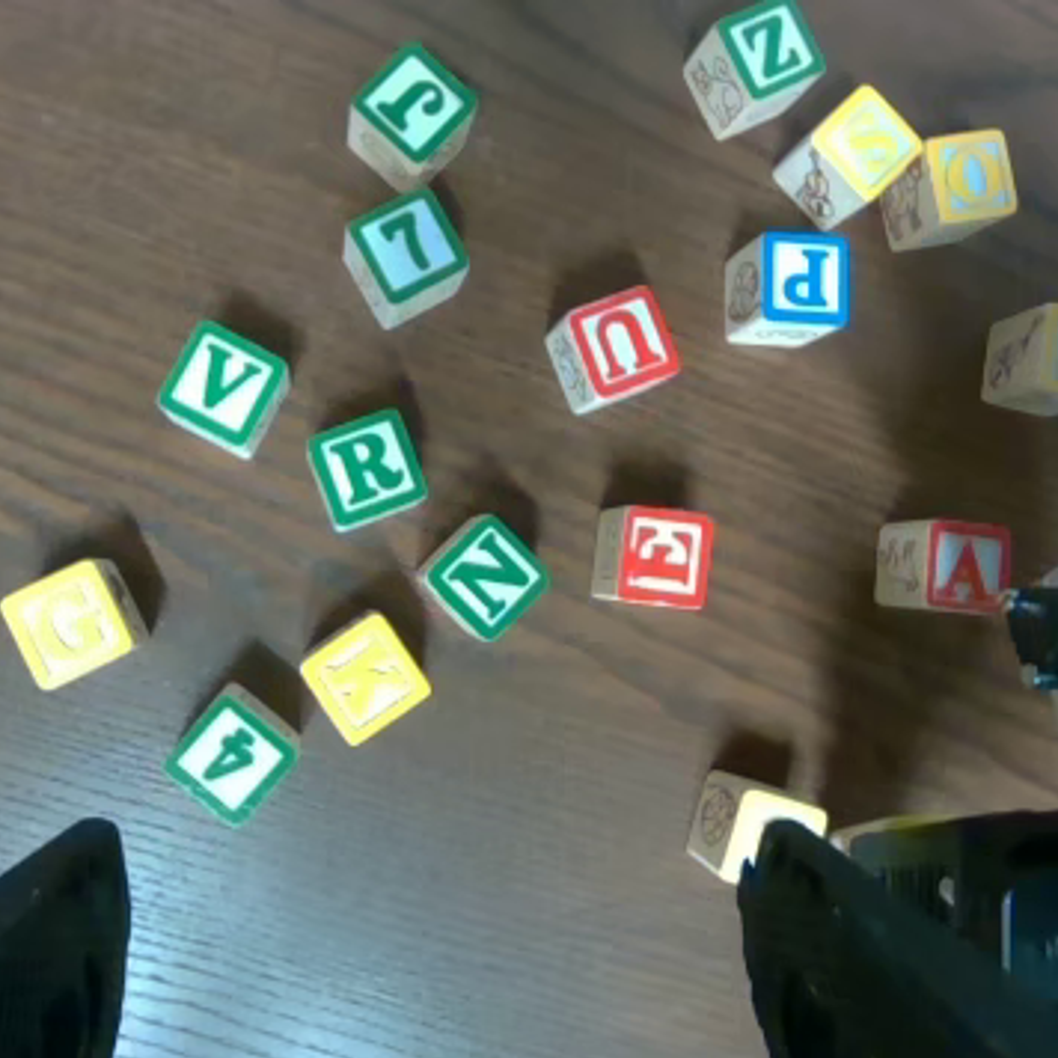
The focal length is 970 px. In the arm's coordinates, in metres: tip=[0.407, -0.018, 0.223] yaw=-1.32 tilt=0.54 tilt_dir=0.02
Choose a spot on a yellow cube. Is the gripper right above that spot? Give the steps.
Yellow cube: pixel (367, 679)
Where the gripper would land: (334, 690)
Offset right in the picture ≈ 0.009 m
Offset up in the picture ≈ 0.004 m
Picture right, in the arm's axes = (cos(yaw), sin(yaw)) = (cos(-1.32), sin(-1.32)) = (0.248, -0.969)
Picture up, in the arm's axes = (-sin(yaw), cos(yaw)) = (0.969, 0.248)
Move = offset right × picture right + offset up × picture up = 0.009 × (0.248, -0.969) + 0.004 × (0.969, 0.248) = (0.006, -0.008) m
Target = tip + move = (0.407, -0.018) + (0.006, -0.008) = (0.413, -0.026) m
Length of the move = √(0.006² + (-0.008)²) = 0.010 m
Lined up (within 0.02 m)? 0.010 < 0.02, so yes
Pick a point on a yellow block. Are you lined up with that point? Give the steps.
Yellow block: pixel (869, 144)
Where the gripper would land: (334, 690)
Offset right in the picture ≈ 0.173 m
Offset up in the picture ≈ 0.181 m
Picture right, in the arm's axes = (cos(yaw), sin(yaw)) = (cos(-1.32), sin(-1.32)) = (0.248, -0.969)
Picture up, in the arm's axes = (-sin(yaw), cos(yaw)) = (0.969, 0.248)
Move = offset right × picture right + offset up × picture up = 0.173 × (0.248, -0.969) + 0.181 × (0.969, 0.248) = (0.218, -0.123) m
Target = tip + move = (0.407, -0.018) + (0.218, -0.123) = (0.625, -0.141) m
Length of the move = √(0.218² + (-0.123)²) = 0.250 m
Lined up (within 0.02 m)? 0.250 ≥ 0.02, so no
